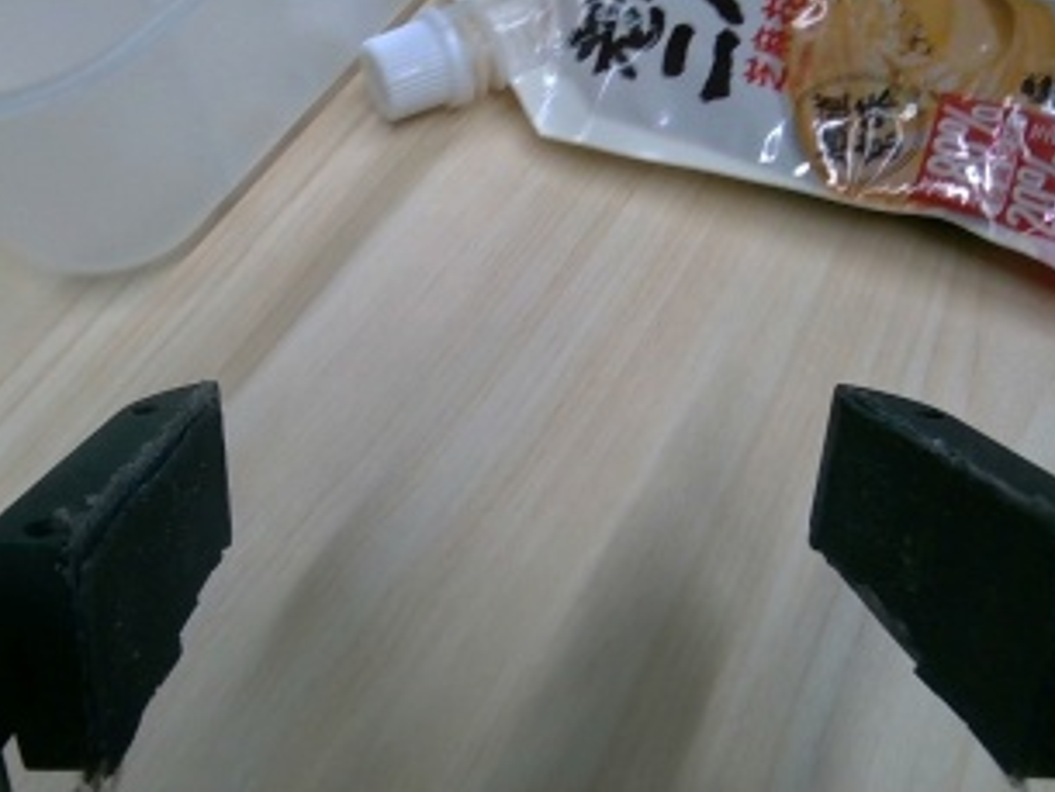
Euclidean the packet at (966,105)–the white cap at (416,63) ... 0.109 m.
the white cap aperture needed ... 0.022 m.
